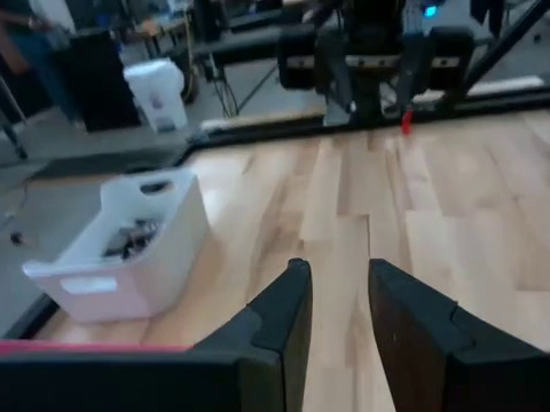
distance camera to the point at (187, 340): 0.37 m.
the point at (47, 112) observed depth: 5.18 m.
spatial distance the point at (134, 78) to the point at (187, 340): 3.79 m.
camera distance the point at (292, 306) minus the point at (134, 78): -3.61 m.
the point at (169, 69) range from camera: 3.67 m.
